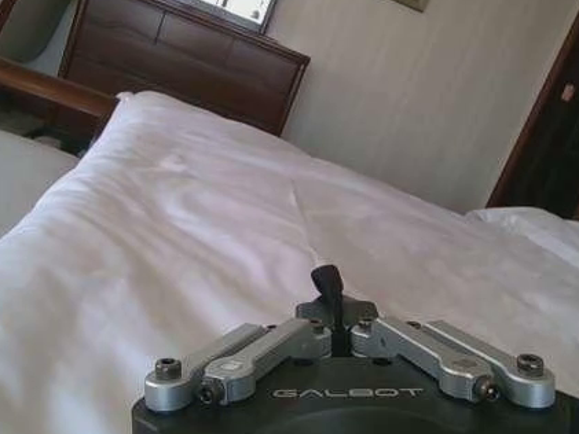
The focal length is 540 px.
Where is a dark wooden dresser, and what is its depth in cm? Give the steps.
Location: (136, 41)
Endpoints: (73, 23), (293, 97)
Span in the image = sqrt((293 - 73)**2 + (97 - 23)**2) = 232 px
True span ~ 113.1 cm
Distance = focal length * true span / span in the image = 540 * 113.1 / 232 = 263.2 cm
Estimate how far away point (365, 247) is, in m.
0.753
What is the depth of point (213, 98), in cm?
278.2
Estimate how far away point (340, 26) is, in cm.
324.3
